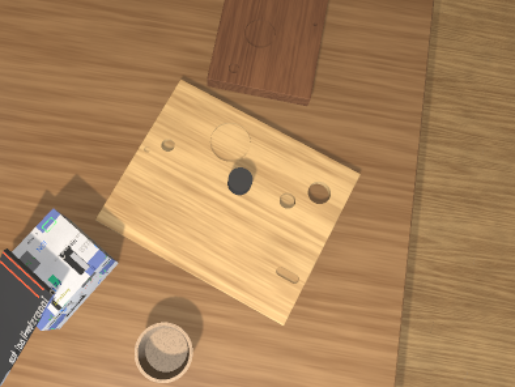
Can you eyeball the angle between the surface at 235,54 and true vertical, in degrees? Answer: 90
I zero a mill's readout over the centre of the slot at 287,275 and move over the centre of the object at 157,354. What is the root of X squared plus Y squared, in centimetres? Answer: 13.9
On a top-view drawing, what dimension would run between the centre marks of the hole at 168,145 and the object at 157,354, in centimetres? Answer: 20.5
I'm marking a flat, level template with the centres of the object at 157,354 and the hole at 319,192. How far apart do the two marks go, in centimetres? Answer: 21.8
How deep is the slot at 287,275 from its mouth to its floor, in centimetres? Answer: 0.4
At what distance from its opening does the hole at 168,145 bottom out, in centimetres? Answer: 0.9
